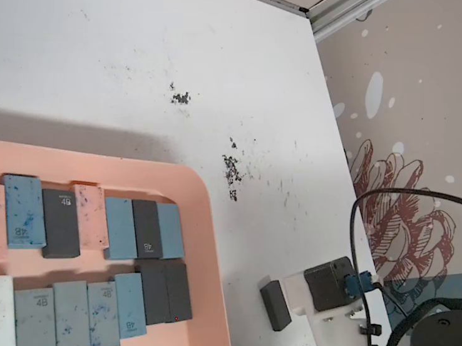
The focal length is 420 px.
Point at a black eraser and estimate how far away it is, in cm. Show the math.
Location: (60, 248)
Endpoints: (61, 190), (61, 258)
Span in the image = 258 - 190 = 68 px
Physical span: about 4.5 cm
Depth = focal length * physical span / span in the image = 420 * 4.5 / 68 = 27.8 cm
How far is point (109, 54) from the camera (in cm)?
37.1
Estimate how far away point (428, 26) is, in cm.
60.7
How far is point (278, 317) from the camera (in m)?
0.444
